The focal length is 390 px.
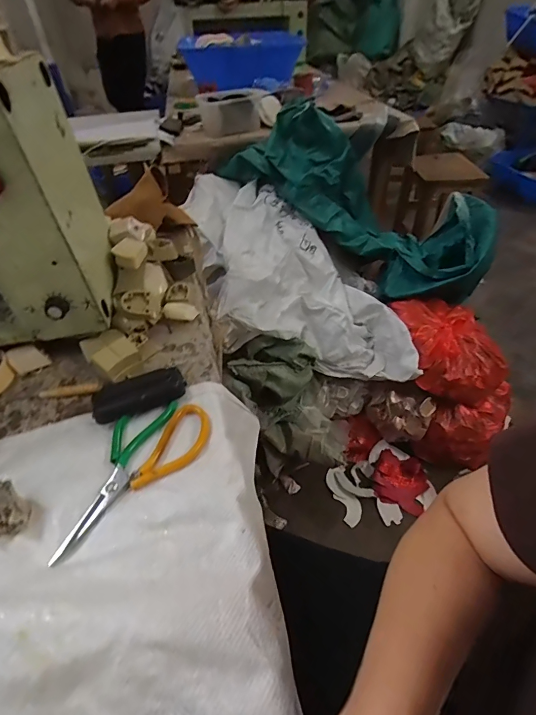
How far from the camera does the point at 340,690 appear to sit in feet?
1.227

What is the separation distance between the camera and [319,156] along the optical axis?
111.1cm

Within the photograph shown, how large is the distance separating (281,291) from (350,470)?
0.584 m

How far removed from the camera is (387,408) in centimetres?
110.7

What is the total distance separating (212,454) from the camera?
1.352ft

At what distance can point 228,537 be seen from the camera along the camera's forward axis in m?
0.352

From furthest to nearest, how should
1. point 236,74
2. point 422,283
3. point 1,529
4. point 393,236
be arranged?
point 236,74
point 393,236
point 422,283
point 1,529

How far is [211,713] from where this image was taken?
26.5 centimetres

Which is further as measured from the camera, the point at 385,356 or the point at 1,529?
the point at 385,356

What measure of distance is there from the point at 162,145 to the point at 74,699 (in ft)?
4.079

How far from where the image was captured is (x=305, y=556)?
1.608 ft

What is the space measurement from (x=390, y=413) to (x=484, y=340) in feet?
1.137

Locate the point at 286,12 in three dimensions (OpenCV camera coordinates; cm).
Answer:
(10.2, -185.3, 207.1)

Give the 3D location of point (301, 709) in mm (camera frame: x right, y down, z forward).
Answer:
(30, 317, 348)

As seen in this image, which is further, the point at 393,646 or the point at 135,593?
the point at 135,593

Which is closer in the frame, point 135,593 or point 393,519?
point 135,593

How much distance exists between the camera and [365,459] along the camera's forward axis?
46.38 inches

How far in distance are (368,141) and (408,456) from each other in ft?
3.342

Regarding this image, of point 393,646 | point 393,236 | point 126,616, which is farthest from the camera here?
point 393,236

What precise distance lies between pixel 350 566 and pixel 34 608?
355mm

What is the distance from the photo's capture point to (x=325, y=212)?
1191 mm

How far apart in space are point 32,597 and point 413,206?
190.4 centimetres

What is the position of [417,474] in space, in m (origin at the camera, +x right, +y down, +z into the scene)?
(0.432, 0.338, 1.111)
